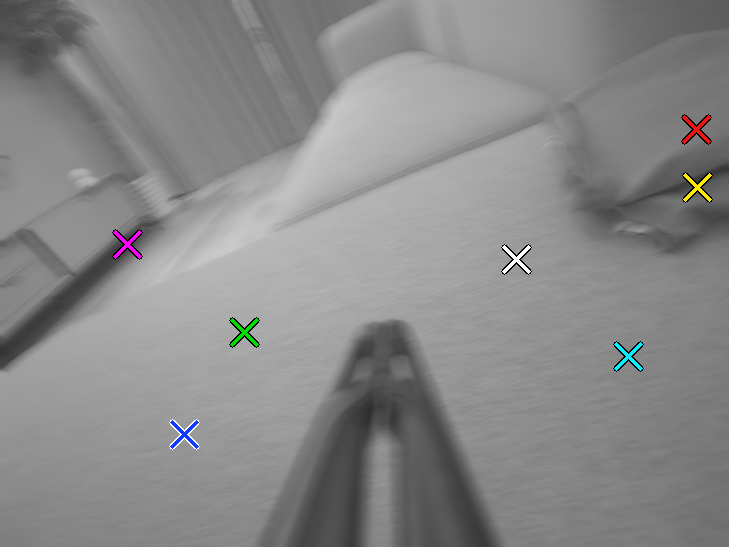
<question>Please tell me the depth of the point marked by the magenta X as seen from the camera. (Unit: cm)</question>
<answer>302.0 centimeters</answer>
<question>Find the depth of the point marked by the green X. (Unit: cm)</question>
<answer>28.4 centimeters</answer>
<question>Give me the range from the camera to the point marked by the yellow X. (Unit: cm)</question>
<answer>18.5 centimeters</answer>
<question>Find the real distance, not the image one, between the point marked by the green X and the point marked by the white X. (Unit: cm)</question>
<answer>20.0 centimeters</answer>
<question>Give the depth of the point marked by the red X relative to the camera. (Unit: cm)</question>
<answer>19.4 centimeters</answer>
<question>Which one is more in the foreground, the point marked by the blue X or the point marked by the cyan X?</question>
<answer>The point marked by the cyan X</answer>
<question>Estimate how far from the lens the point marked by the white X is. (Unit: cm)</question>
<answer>22.5 centimeters</answer>
